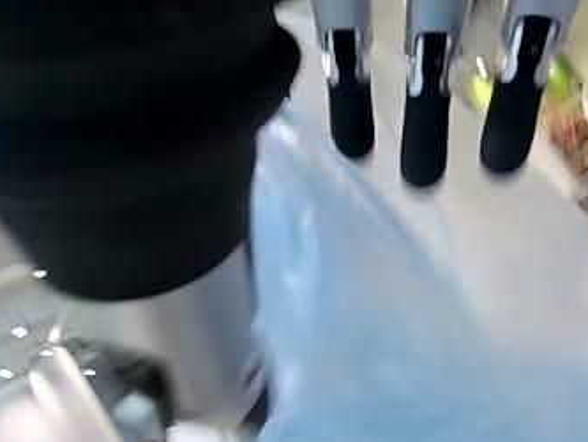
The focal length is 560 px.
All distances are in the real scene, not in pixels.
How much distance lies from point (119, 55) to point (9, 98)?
14 mm

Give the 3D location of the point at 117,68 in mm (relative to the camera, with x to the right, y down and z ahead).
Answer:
(-17, -15, 56)

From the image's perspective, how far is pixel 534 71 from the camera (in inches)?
5.58

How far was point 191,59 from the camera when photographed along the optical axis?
0.192 feet

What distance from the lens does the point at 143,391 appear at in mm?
170

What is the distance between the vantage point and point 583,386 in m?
0.172

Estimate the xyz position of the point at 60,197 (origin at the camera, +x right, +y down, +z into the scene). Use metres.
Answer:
(-0.028, -0.003, 0.069)

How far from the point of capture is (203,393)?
0.170 meters

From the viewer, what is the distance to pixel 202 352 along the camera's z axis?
0.147 meters

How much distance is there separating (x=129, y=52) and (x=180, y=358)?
10.8 cm

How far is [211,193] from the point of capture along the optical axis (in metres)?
0.093

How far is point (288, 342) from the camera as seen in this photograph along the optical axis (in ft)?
0.768

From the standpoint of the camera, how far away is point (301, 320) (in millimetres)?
230

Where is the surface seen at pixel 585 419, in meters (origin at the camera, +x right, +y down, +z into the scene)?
(0.090, 0.061, 0.169)
